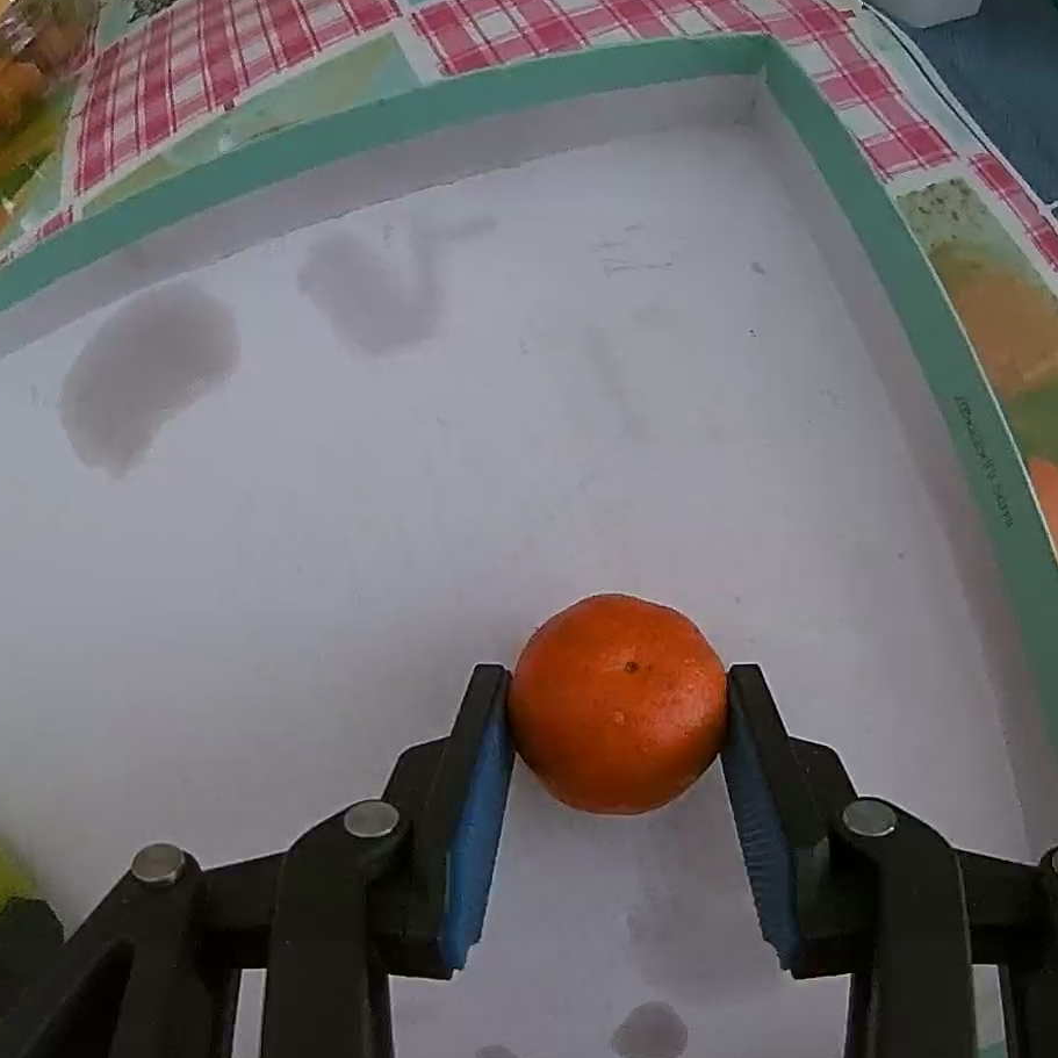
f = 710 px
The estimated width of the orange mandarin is 3 centimetres.
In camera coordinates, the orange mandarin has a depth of 10 centimetres.
